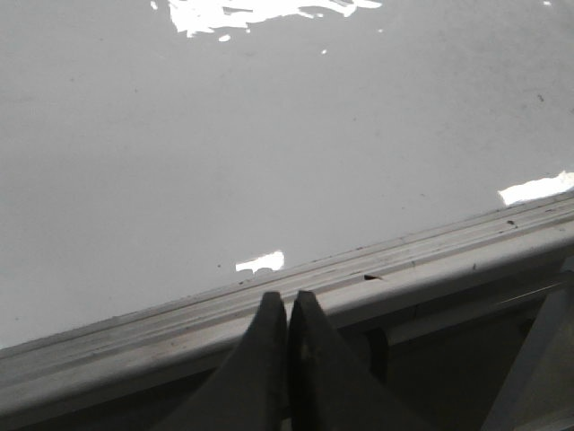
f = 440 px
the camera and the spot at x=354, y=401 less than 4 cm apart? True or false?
False.

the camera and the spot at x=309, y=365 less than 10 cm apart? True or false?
True.

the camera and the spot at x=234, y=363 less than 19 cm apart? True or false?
True.

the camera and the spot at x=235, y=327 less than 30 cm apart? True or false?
True.

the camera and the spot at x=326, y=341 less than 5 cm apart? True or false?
False.

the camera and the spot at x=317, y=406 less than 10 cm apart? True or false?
True.

